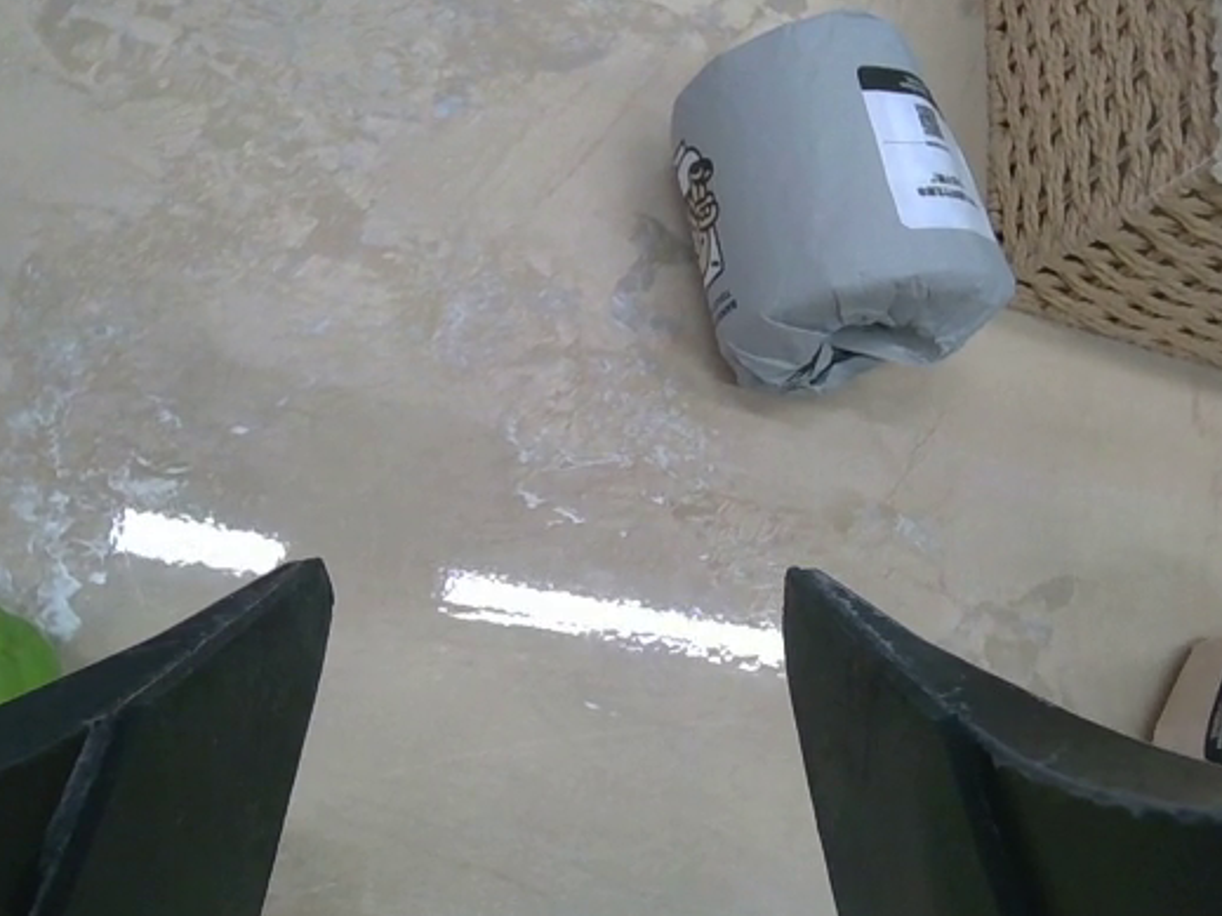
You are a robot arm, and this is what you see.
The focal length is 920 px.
If you cut the picture in two and binned the half with the grey paper towel roll seen at (848, 246), which half, right or left, did you bin? right
With col = int(2 * x / width), which index would the grey paper towel roll seen at (848, 246) get, column 0 or column 1? column 1
